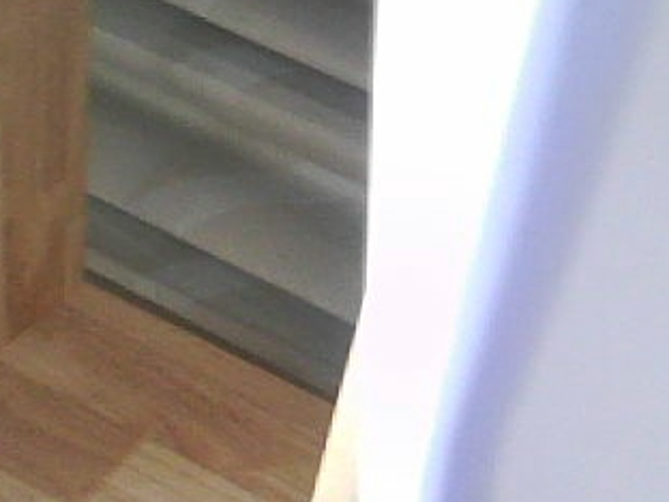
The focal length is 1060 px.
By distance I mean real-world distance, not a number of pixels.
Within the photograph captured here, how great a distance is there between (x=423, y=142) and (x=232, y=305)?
832 mm

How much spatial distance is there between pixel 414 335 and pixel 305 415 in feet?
2.35

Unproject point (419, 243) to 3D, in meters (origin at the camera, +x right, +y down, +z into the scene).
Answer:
(0.006, -0.001, 0.072)

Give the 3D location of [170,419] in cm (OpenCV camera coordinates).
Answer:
(-11.7, 12.0, 75.3)

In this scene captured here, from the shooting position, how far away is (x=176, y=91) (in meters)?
0.84

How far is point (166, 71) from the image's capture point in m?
0.83

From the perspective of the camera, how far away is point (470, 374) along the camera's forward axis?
72 mm

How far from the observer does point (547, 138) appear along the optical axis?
8.0cm

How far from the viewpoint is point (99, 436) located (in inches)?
28.75

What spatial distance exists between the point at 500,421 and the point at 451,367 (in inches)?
0.51

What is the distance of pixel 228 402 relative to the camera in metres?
0.78

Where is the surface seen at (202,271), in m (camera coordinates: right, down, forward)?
(-0.110, 0.017, 0.894)

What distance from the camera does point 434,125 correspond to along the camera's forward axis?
7.0 centimetres

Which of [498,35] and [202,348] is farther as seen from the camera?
[202,348]

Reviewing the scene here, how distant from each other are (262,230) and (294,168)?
0.06 metres

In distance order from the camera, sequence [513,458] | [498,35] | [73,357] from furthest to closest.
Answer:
[73,357] > [513,458] > [498,35]

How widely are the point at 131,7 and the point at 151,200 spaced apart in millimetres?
161

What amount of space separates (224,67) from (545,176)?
0.74 metres

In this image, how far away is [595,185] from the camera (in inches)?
12.87

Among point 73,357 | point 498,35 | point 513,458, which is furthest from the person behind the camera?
point 73,357

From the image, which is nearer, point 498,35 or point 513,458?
point 498,35

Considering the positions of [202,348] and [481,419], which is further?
[202,348]

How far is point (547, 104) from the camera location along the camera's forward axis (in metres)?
0.08
